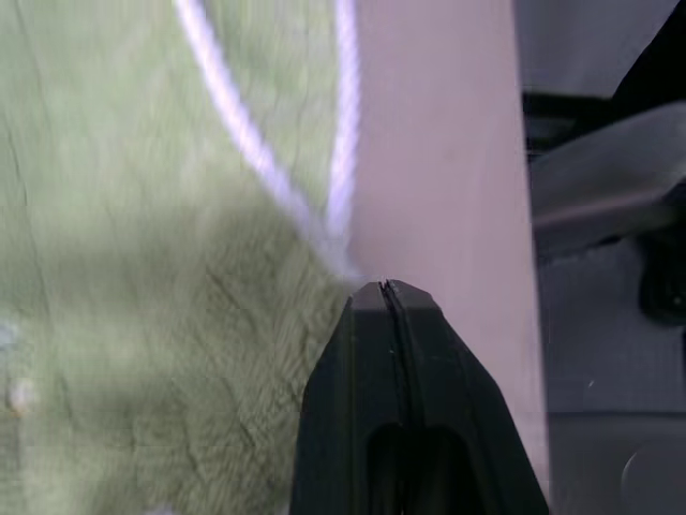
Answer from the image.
Prompt: Depth reading at pixel (307,114)?
Options: 15 centimeters | 33 centimeters
Response: 15 centimeters

Prompt: What depth does the camera see pixel (510,336) at?
Options: 6 centimeters | 12 centimeters
Response: 12 centimeters

Prompt: Is pixel (478,396) further away from the camera than pixel (19,254)?
Options: No | Yes
Response: No

Prompt: how far away is pixel (462,304) from the camera in this shot
Options: 57 centimeters | 27 centimeters | 13 centimeters
Response: 13 centimeters

